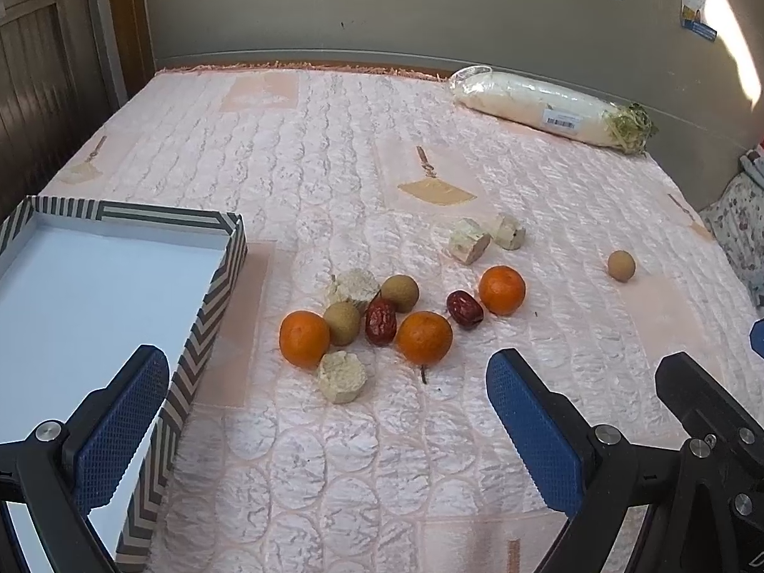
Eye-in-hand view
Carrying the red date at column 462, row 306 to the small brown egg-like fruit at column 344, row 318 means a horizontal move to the left in the frame.
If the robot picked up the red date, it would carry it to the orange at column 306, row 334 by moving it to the left in the frame.
